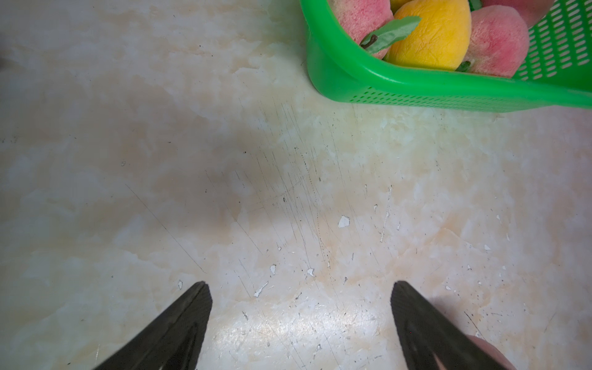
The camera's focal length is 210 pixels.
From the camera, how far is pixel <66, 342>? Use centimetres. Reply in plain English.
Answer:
Maybe 14.3 centimeters.
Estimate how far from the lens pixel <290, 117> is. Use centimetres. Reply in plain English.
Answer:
Somewhere near 20.5 centimeters.
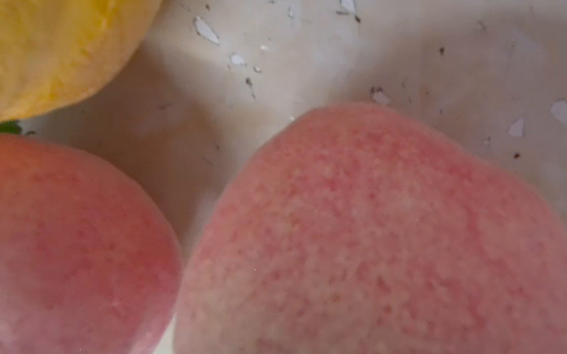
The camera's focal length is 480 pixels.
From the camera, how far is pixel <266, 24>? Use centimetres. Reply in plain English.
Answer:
Maybe 13.0 centimeters.
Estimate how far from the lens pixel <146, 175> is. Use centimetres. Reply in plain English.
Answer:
Somewhere near 15.5 centimeters.
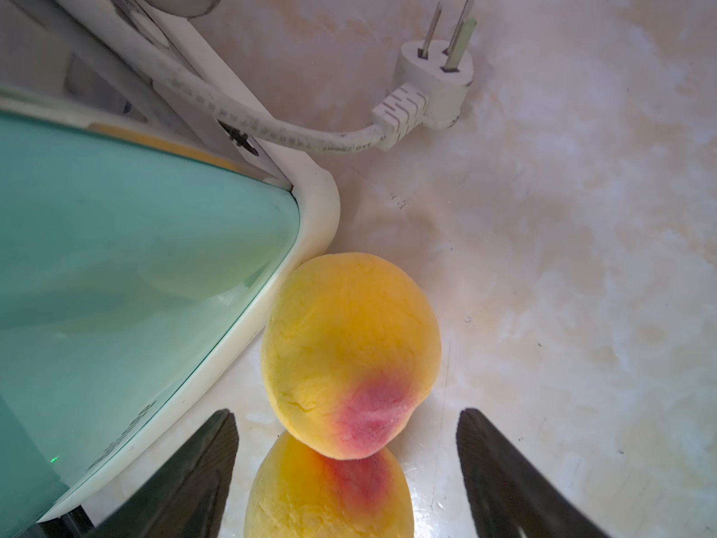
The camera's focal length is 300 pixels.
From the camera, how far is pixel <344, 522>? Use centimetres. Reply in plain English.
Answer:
Maybe 11.9 centimeters.
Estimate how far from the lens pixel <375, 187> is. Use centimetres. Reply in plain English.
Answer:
Somewhere near 16.3 centimeters.
